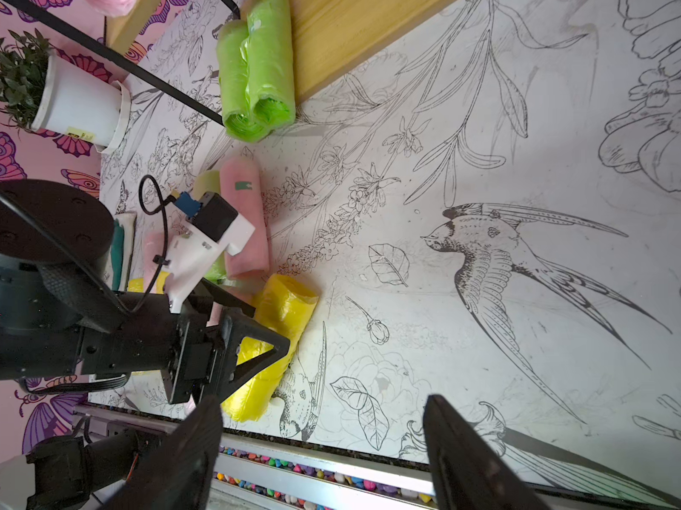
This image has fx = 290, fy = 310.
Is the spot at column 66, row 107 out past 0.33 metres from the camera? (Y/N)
Y
